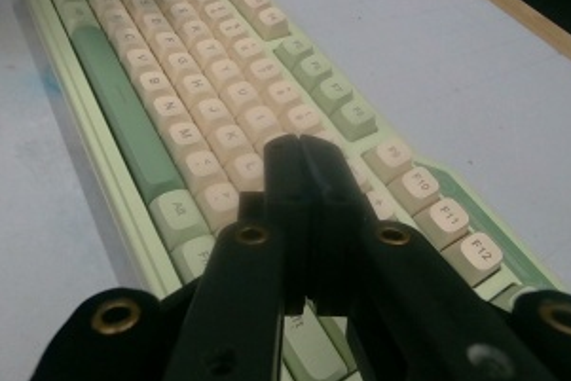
If the green spacebar @ <158, 179> were slid sideways to the farther side edge of the photo, which edge would it reach, left or right?
A: left B: right
=> B: right
Is the green spacebar @ <158, 179> closer to the image's left edge than to its right edge?
A: no B: yes
=> B: yes
